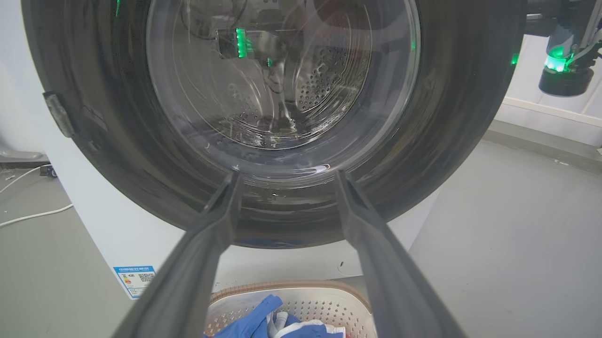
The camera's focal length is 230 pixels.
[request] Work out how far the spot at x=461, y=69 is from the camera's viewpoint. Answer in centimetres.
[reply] The spot at x=461, y=69 sits about 25.0 centimetres away.
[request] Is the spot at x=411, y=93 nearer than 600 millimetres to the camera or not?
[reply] yes
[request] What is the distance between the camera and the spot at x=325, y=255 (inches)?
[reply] It's about 18.7 inches away.
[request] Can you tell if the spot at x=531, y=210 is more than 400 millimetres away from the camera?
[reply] yes
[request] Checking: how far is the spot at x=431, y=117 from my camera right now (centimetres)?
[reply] It's about 28.8 centimetres away.
